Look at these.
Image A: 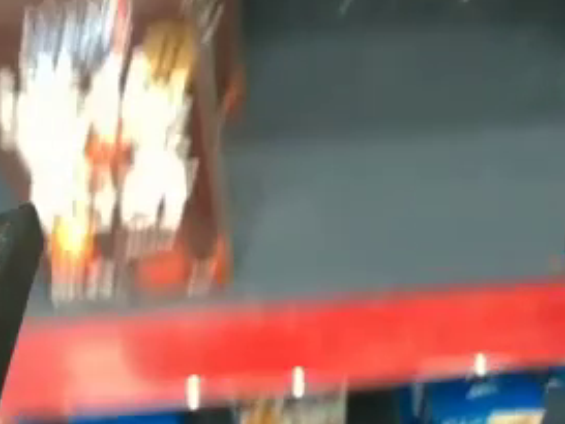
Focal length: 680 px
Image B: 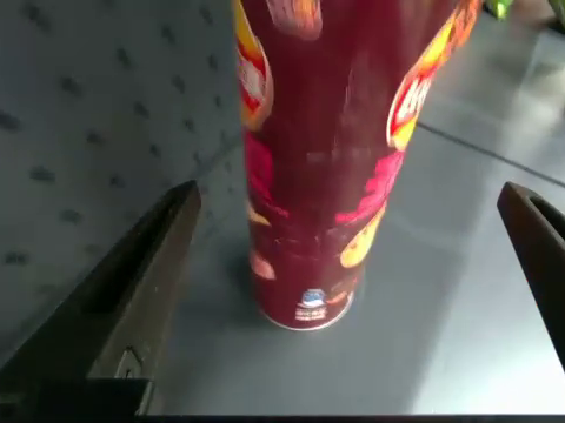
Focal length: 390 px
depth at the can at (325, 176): 0.130 m
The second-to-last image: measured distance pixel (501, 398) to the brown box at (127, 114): 0.464 m
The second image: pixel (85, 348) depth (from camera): 0.070 m
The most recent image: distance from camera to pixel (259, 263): 0.191 m
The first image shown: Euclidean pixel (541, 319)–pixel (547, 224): 0.055 m
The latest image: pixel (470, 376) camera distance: 0.194 m
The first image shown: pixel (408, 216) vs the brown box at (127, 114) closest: the brown box at (127, 114)
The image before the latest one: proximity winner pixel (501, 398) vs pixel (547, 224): pixel (547, 224)
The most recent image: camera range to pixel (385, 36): 0.094 m
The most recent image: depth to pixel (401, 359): 0.197 m
